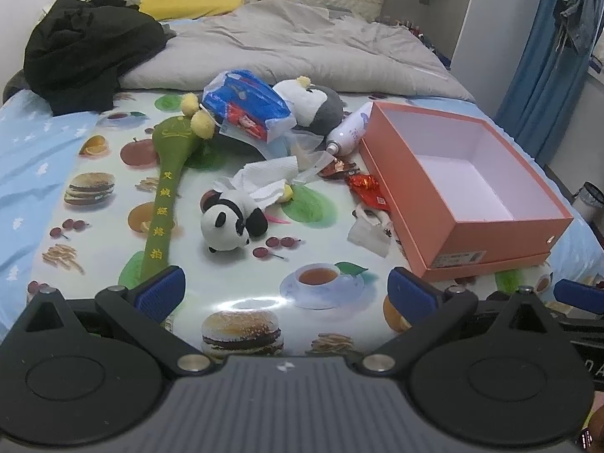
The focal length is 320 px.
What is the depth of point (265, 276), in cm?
39.9
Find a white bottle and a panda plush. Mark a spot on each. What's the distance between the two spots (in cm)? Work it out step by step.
White bottle: pixel (342, 140), depth ≈ 60.7 cm
Panda plush: pixel (233, 219), depth ≈ 39.2 cm
Difference in the image plane ≈ 22.6 cm
Depth difference = 60.7 - 39.2 = 21.5 cm
Total distance = √(difference in the image plane² + depth difference²) = √(22.6² + 21.5²) = 31.2 cm
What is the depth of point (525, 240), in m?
0.386
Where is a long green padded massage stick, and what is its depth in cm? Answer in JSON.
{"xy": [174, 140], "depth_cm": 52.6}
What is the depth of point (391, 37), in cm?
134.7
